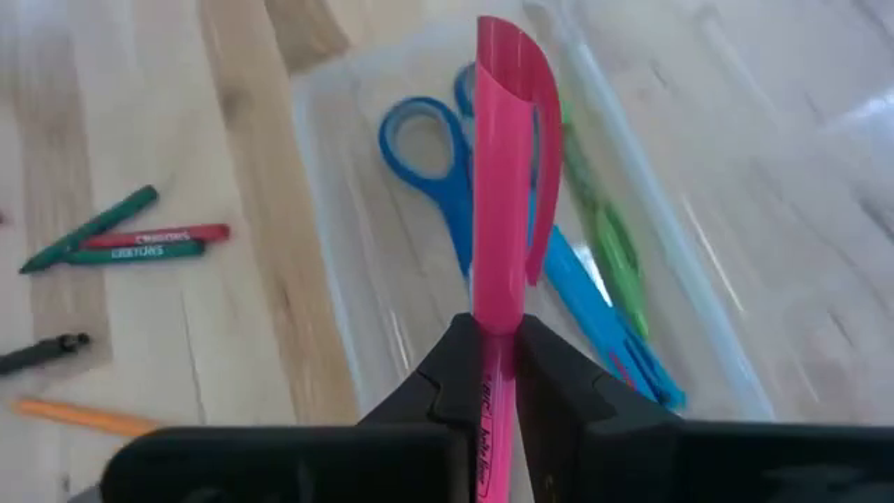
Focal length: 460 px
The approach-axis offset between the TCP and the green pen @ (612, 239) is 3 inches.
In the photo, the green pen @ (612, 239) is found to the right of the gripper.
